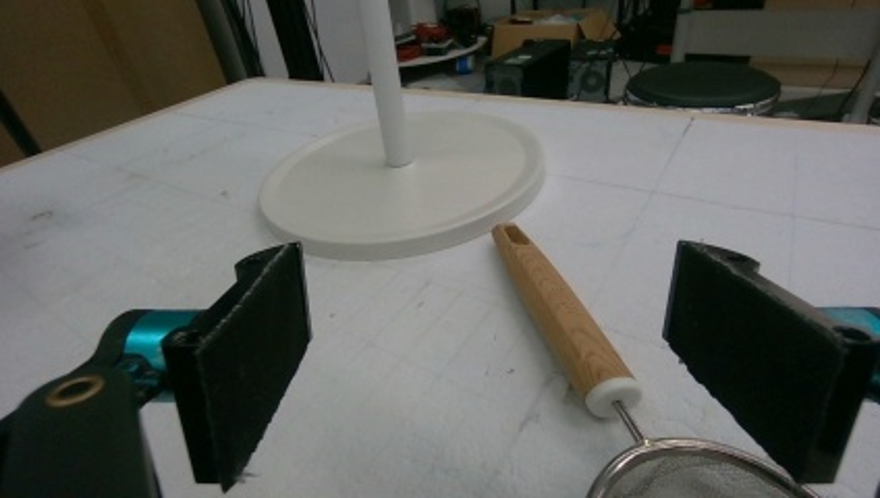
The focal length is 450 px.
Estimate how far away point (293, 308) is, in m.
0.091
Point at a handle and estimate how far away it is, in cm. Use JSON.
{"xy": [596, 372], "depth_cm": 15.6}
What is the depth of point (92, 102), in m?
1.685
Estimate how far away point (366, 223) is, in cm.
27.0
